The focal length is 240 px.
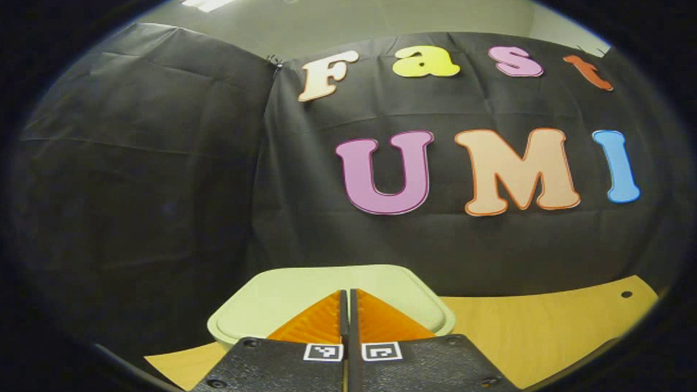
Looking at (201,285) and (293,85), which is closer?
(201,285)

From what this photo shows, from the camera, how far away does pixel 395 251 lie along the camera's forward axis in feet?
2.313

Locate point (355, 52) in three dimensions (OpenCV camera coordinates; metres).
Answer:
(0.027, -0.682, 0.779)

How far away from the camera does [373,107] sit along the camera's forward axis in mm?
686

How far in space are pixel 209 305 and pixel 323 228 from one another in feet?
1.703

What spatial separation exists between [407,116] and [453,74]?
250 millimetres

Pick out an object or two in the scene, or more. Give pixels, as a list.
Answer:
- bin [293,293]

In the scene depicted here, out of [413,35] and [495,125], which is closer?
[495,125]

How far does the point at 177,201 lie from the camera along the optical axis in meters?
0.520

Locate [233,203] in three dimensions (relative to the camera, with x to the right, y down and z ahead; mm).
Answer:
(-396, 26, 716)

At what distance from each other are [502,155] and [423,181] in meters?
0.241

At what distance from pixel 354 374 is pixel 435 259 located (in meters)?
0.663

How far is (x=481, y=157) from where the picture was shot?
52.3cm

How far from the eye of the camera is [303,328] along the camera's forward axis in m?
0.091

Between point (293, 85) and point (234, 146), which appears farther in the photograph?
point (293, 85)

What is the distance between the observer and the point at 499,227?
52.2 centimetres

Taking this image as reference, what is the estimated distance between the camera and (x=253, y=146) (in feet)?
2.634

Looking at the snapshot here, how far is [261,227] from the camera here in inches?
31.83
